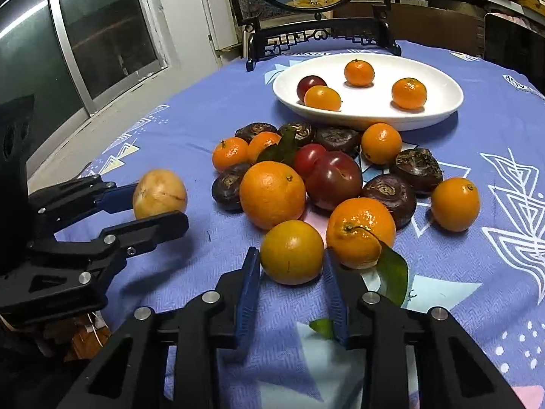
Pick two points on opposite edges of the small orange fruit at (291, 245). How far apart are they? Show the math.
True size ≈ 3.6 cm
Opposite edges: (290, 220), (294, 285)
Size in the image = √((294 - 290)² + (285 - 220)²) = 65 px
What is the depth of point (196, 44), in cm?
117.5
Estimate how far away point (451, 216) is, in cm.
12.3
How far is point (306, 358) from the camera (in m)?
0.096
